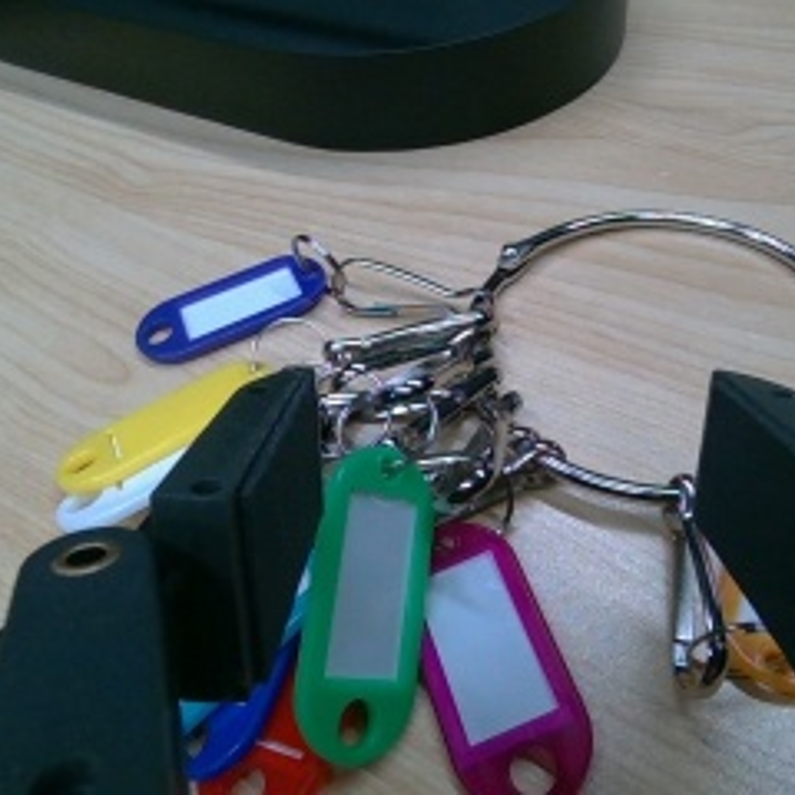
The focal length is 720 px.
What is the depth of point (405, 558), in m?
0.117
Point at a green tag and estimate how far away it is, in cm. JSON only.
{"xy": [362, 627], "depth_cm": 10.9}
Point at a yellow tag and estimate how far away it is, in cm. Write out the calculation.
Pixel: (163, 425)
Endpoints: (62, 482), (269, 370)
Apparent span = sqrt((269 - 62)^2 + (482 - 370)^2) = 235 px
Physical span: about 4.6 cm
Depth = focal length * physical span / apparent span = 720 * 4.6 / 235 = 14.1 cm
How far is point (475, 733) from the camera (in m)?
0.109
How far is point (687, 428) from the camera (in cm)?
14.5
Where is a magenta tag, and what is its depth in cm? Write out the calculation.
Pixel: (508, 707)
Endpoints: (429, 686), (551, 643)
Apparent span = sqrt((551 - 429)^2 + (686 - 643)^2) = 129 px
Physical span: about 2.1 cm
Depth = focal length * physical span / apparent span = 720 * 2.1 / 129 = 11.7 cm
